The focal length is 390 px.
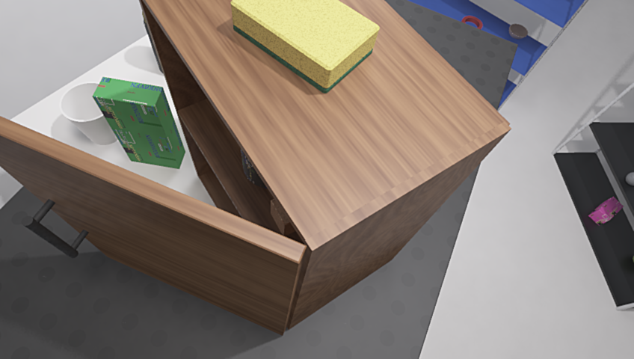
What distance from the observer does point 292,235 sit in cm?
48.1

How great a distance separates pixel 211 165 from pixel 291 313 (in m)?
0.220

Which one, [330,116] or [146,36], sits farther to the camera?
[146,36]

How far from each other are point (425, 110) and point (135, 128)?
1.568 feet

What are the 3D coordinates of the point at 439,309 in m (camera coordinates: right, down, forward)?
(0.505, 0.533, 1.609)

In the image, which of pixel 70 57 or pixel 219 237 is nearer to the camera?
pixel 219 237

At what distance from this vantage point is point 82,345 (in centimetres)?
57.8

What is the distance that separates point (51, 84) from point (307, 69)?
97.1 cm

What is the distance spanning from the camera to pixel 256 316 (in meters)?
0.551

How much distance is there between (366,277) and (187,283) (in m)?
0.294

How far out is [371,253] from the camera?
0.471 m

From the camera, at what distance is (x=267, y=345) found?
23.77 inches

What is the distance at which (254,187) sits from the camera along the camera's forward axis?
50.7 centimetres

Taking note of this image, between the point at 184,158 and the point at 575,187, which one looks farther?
the point at 575,187

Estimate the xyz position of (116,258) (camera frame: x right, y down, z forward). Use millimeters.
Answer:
(-314, 123, 612)

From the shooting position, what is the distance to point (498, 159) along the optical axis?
2.006 metres

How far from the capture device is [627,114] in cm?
225.7
